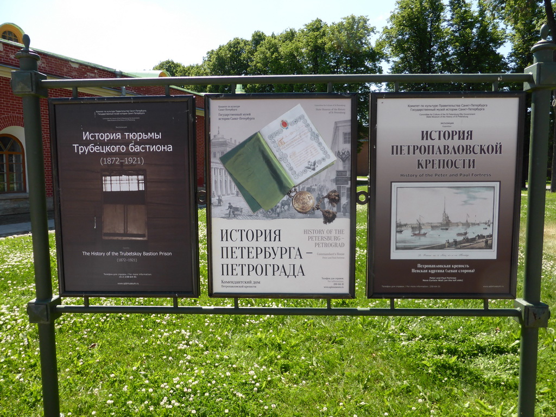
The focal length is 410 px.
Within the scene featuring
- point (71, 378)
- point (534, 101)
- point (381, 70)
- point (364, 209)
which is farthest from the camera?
point (381, 70)

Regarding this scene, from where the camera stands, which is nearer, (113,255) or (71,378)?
(113,255)

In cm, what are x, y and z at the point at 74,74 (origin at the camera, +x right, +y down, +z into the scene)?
(-856, -566, 1722)

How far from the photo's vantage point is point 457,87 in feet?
88.9

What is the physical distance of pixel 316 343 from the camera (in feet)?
13.3

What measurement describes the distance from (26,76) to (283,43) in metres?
37.3

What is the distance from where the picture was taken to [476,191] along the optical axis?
2.46 meters

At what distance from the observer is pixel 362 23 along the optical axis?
110 ft

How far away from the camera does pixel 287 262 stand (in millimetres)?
2555

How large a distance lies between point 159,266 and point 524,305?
2.25 meters

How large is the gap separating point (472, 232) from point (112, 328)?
3722 millimetres

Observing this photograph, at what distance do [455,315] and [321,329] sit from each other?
2.04 metres

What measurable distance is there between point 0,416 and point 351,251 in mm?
2785

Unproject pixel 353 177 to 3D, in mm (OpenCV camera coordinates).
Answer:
(457, -189, 2471)

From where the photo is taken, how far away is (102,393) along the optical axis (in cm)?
326

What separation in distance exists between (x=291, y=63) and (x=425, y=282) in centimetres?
3499

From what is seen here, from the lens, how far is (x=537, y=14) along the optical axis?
20.4 m

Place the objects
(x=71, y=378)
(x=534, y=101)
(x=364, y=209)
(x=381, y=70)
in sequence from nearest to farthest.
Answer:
(x=534, y=101), (x=71, y=378), (x=364, y=209), (x=381, y=70)

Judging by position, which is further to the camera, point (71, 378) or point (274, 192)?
point (71, 378)

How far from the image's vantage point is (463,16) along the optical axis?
30.3m

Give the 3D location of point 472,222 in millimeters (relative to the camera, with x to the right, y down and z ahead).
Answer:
(1184, 88, 2496)

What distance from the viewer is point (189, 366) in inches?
143

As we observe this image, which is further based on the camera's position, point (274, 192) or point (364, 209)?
point (364, 209)
